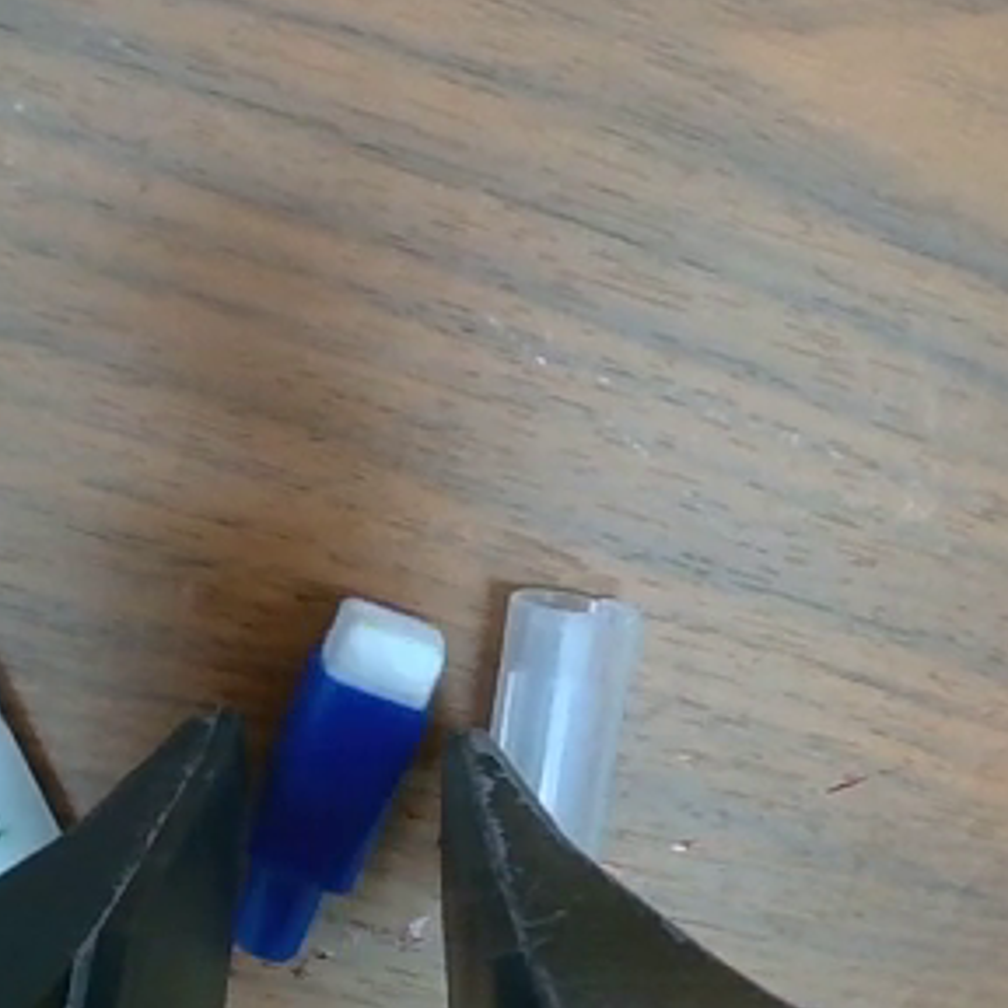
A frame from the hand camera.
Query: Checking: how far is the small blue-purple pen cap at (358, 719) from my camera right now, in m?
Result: Around 0.144 m.
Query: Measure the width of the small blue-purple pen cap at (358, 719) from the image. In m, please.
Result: It's about 0.013 m across.
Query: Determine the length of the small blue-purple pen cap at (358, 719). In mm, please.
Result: I'd guess 42 mm.
